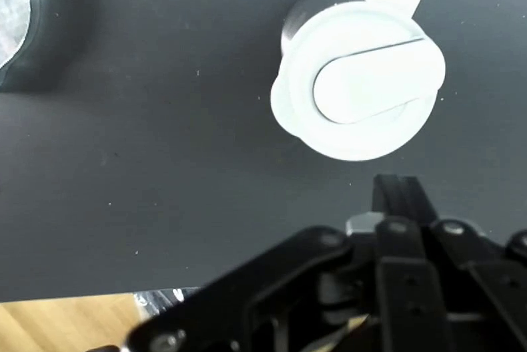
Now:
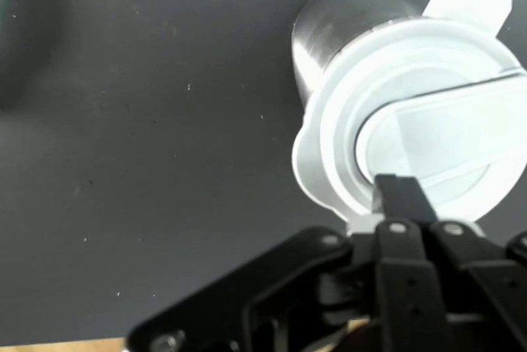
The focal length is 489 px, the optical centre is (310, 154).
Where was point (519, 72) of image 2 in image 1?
[422, 37]
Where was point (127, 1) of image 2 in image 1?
[148, 1]
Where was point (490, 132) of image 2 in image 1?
[404, 79]
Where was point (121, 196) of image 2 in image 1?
[141, 166]
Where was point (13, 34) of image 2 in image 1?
[55, 29]
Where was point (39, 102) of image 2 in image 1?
[75, 86]
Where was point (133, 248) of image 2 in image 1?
[150, 212]
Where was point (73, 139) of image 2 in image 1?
[102, 117]
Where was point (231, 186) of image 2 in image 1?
[233, 158]
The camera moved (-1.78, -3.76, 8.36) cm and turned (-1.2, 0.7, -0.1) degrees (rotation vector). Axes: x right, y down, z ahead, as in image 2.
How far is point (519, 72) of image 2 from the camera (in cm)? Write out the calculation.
Same point in image 1: (422, 37)
Lens distortion: small
Without the rotation = (422, 37) rotated by (1.2, -0.7, 0.1) degrees = (417, 27)
Disparity in x = 417 - 519 = -102 px
Pixels from centre = 417 - 310 = 107 px
Depth = (focal length * move right - pixels from centre * move ahead) / disparity = (489 * (-1.78) - 107 * 8.36) / (-102) = (-870.42 - 894.52) / (-102) = -1764.94 / (-102) = 17.3 cm
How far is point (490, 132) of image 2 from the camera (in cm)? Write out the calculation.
Same point in image 1: (404, 79)
Lens distortion: small
Without the rotation = (404, 79) rotated by (1.2, -0.7, 0.1) degrees = (398, 69)
Disparity in x = 398 - 490 = -92 px
Pixels from centre = 398 - 310 = 88 px
Depth = (focal length * move right - pixels from centre * move ahead) / disparity = (489 * (-1.78) - 88 * 8.36) / (-92) = (-870.42 - 735.68) / (-92) = -1606.1 / (-92) = 17.5 cm
